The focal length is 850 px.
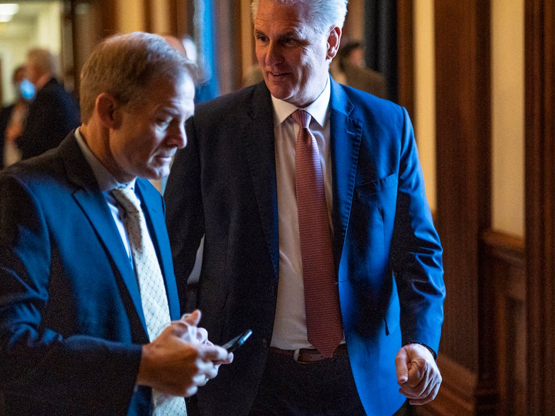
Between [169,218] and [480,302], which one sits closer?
[169,218]

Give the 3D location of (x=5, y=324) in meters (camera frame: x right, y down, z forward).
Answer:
(-0.42, 0.18, 1.29)

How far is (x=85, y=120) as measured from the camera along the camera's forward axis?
1.52m

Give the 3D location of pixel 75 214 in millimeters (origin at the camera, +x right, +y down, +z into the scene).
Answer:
(-340, 11, 1422)

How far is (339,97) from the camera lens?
2.06 meters

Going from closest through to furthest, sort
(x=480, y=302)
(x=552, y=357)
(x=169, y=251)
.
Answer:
(x=169, y=251) < (x=552, y=357) < (x=480, y=302)

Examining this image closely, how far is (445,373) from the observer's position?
3.79 meters

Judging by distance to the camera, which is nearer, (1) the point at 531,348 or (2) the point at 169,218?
(2) the point at 169,218

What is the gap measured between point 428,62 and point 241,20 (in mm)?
3840

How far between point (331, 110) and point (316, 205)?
234 mm

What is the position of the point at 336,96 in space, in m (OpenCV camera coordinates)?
(0.14, -0.27, 2.05)

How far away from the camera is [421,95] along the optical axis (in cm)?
404

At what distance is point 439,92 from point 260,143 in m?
1.78

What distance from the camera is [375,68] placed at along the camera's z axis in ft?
15.0

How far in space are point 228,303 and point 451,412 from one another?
6.49ft

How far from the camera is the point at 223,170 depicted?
2024 millimetres

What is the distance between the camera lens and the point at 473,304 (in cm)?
348

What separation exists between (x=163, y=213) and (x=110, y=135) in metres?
0.30

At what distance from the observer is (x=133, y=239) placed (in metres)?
1.56

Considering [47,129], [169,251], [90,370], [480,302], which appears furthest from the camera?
[47,129]

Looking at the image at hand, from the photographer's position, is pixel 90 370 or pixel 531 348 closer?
pixel 90 370

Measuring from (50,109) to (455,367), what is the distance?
293cm

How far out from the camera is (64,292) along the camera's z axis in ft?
4.59
